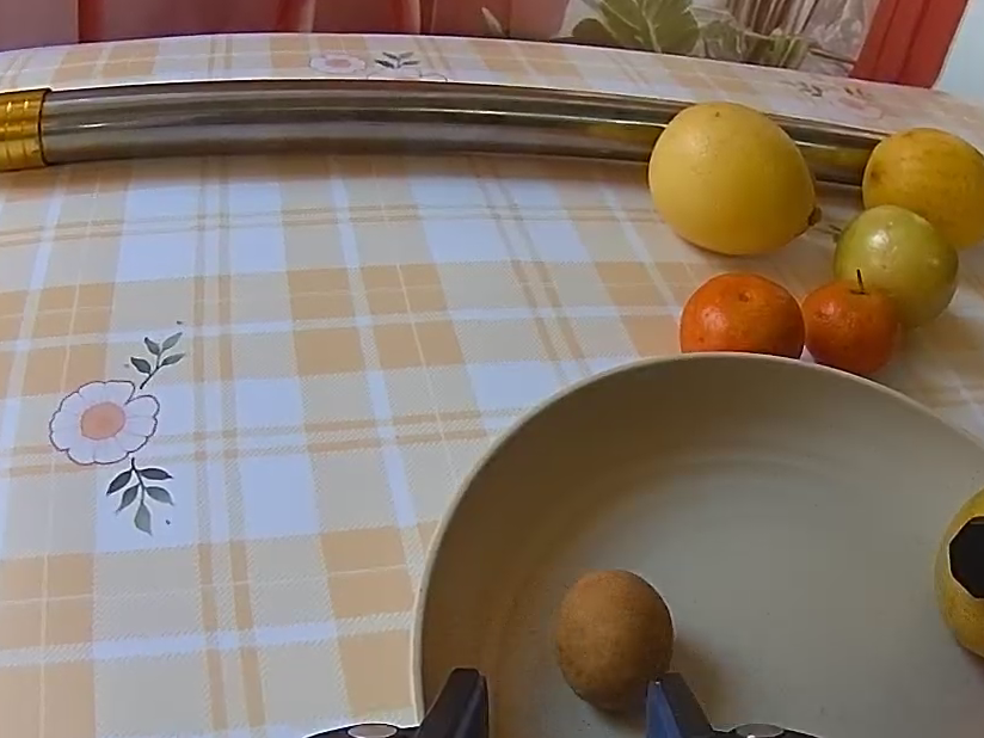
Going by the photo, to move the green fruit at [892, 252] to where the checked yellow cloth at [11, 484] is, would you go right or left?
Left
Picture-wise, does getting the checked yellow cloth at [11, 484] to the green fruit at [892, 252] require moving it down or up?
Up
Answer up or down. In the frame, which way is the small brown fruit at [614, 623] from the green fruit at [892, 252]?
Down
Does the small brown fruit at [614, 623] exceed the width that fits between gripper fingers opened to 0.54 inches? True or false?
True
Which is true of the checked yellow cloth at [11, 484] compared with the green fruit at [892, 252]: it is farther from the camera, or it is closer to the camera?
Closer
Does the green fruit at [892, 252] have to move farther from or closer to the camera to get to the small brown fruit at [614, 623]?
Closer
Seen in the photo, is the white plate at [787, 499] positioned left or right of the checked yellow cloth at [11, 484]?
Right
